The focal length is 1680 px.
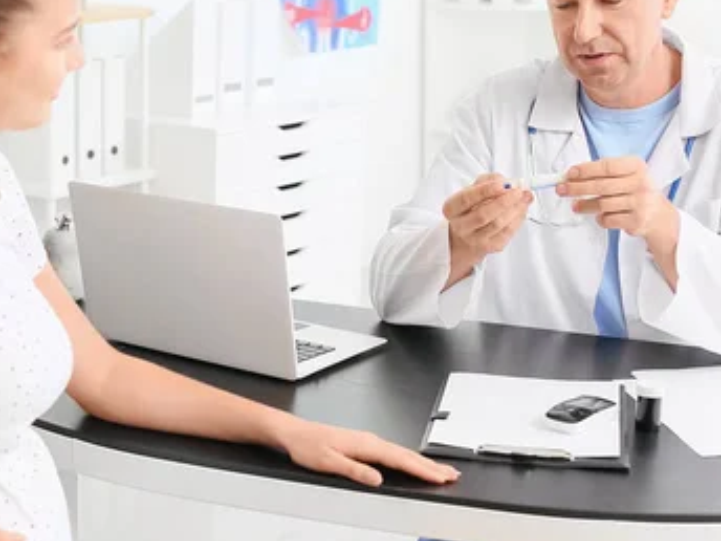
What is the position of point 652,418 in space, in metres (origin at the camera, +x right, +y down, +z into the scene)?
(0.31, 0.16, 1.83)

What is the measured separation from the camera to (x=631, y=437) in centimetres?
180

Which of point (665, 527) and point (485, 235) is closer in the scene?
point (665, 527)

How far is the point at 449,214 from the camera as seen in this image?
2.26 meters

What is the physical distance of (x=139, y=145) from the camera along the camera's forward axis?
4.28 metres

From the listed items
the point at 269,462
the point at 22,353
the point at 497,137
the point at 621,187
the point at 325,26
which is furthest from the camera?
the point at 325,26

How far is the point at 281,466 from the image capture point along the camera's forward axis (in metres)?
1.72

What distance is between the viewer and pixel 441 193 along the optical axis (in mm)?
2552

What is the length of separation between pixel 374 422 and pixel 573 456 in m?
0.23

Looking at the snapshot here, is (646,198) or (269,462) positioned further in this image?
(646,198)

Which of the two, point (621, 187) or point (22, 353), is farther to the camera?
point (621, 187)

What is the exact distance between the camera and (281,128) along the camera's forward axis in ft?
14.7

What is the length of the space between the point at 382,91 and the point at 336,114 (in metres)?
0.83

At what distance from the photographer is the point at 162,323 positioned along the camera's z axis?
2.08m

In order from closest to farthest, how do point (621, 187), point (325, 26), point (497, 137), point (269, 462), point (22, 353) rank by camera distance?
point (22, 353) < point (269, 462) < point (621, 187) < point (497, 137) < point (325, 26)

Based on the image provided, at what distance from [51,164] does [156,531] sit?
88 cm

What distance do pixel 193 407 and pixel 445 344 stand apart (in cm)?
48

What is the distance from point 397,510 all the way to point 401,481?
34mm

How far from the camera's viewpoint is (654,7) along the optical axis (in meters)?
2.52

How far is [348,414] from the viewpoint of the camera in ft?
6.14

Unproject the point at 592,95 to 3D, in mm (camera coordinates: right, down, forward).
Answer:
(349, -265, 2571)

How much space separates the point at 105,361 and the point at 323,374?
0.98ft

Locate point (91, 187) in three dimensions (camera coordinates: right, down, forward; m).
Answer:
(-0.33, -0.10, 2.05)
